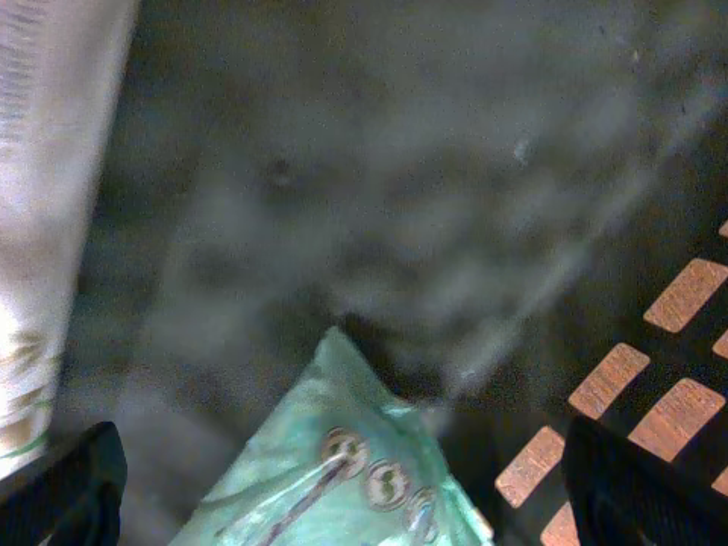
camera-to-spot at x=707, y=231 distance ... 166 mm
sensor-to-spot at x=342, y=126 distance ... 142 mm
depth reading for the spot at x=114, y=348 ... 142 mm
distance from camera to the spot at x=38, y=305 ... 111 mm
the spot at x=114, y=348 to the spot at x=161, y=428 dist ... 30 mm
